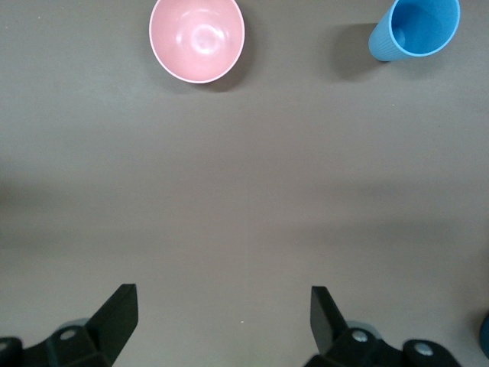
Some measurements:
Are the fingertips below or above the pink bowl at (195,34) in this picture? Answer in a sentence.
In the picture, the fingertips are below the pink bowl at (195,34).
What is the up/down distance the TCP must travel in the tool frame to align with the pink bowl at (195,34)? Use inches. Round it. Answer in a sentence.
That's 10 inches up, gripper frame.
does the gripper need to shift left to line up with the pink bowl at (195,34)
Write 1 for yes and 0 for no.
1
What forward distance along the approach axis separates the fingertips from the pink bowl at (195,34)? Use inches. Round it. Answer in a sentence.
I'd say 13 inches.
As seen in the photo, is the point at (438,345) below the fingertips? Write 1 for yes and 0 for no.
1.
